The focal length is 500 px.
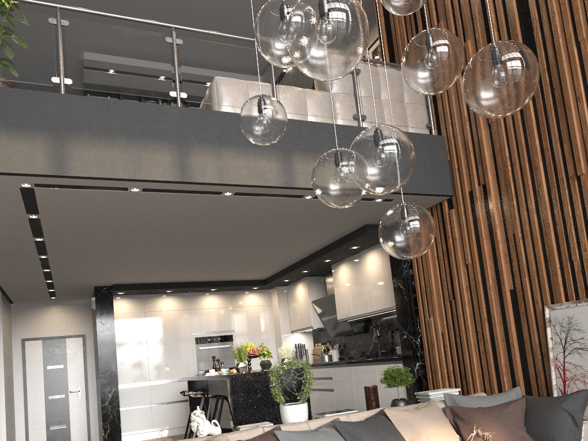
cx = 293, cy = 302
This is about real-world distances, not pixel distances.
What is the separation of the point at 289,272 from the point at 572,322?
4.45m

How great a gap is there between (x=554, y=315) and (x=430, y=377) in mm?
1679

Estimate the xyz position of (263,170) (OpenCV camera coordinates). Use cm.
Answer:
(-25, -107, 406)

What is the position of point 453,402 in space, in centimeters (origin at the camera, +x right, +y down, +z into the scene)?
(122, 76, 385)

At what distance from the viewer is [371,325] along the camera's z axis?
7.17m

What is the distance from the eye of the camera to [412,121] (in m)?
4.87

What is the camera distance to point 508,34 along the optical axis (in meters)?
4.18

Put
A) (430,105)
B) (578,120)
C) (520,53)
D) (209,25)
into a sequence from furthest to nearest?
(209,25) > (430,105) > (578,120) > (520,53)

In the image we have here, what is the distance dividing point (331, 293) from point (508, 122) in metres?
4.00

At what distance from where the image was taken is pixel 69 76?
3.64m

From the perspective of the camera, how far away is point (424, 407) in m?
3.66

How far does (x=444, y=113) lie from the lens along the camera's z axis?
4927mm

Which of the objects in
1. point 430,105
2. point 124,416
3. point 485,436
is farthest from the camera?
point 124,416

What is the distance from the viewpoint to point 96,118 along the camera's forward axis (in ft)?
11.8

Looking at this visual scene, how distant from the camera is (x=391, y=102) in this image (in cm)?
480

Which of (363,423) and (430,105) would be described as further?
(430,105)

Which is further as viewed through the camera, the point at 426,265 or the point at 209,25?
the point at 209,25

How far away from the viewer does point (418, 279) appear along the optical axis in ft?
17.7

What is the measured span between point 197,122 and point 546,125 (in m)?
2.70

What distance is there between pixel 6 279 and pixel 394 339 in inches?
201

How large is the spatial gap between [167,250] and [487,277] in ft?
11.4

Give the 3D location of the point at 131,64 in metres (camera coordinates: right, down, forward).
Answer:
(-1.24, -1.82, 3.84)
